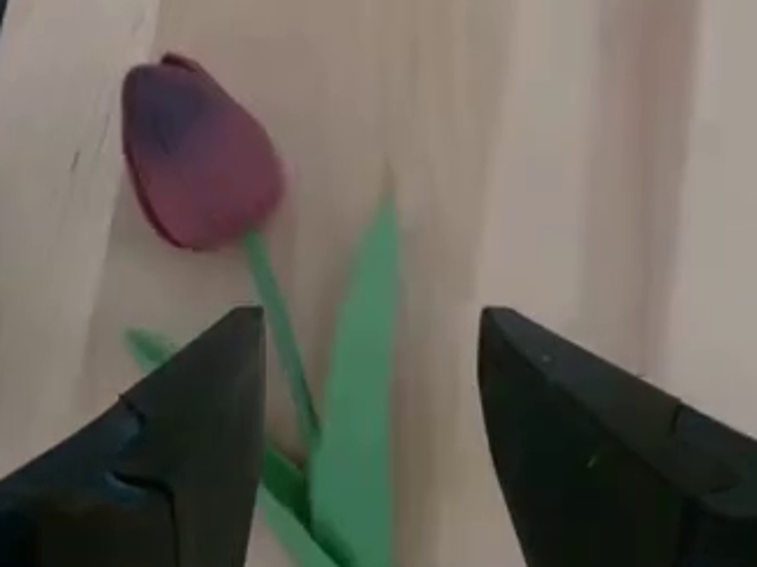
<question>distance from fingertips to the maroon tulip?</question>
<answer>roughly 7.2 centimetres</answer>
